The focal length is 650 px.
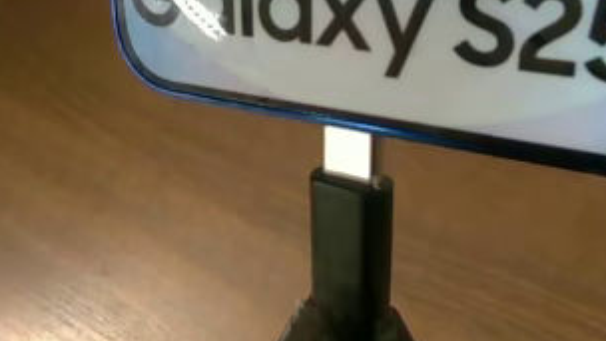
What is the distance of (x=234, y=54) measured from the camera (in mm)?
64

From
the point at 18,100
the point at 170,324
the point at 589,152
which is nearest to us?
the point at 589,152

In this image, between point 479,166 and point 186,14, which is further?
point 479,166

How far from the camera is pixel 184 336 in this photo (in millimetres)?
496

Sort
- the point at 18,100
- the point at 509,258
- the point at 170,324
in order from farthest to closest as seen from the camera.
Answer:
1. the point at 18,100
2. the point at 170,324
3. the point at 509,258

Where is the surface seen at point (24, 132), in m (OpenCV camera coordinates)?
(-0.248, -0.036, 0.603)

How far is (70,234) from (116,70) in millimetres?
142

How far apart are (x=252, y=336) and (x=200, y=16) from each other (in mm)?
428

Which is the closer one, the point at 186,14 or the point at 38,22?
the point at 186,14

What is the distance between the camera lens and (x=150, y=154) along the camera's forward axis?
53.9cm

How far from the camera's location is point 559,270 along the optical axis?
389 mm

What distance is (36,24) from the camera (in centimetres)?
62.4

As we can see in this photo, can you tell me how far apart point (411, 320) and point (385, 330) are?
35.4cm

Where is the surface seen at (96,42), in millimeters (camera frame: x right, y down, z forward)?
(-183, -115, 586)

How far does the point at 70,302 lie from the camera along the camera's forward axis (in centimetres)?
54.7

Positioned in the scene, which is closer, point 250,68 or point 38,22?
point 250,68

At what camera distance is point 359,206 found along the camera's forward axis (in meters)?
0.082

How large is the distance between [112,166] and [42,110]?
0.340 ft

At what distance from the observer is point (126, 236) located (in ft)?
1.751

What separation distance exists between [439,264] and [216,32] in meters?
0.377

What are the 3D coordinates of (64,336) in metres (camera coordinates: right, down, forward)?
(-0.185, 0.128, 0.543)

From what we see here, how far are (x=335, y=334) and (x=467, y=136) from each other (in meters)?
0.041

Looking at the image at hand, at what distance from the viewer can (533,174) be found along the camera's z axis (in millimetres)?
404
